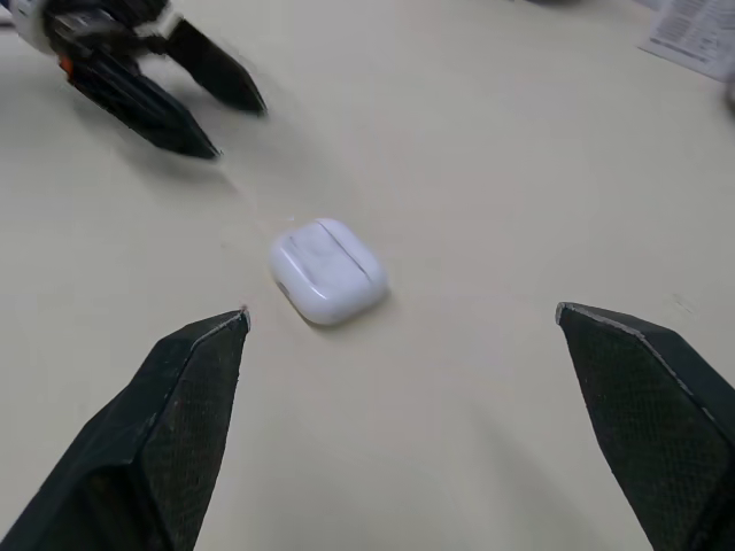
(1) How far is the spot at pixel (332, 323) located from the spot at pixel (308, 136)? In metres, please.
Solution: approximately 0.14 m
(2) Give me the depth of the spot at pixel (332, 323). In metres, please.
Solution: approximately 0.19 m
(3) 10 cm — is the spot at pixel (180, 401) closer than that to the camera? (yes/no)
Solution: yes
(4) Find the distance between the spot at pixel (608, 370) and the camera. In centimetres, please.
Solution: approximately 8 cm
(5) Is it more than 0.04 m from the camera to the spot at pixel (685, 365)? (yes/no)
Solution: yes
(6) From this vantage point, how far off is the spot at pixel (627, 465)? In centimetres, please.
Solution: approximately 8 cm
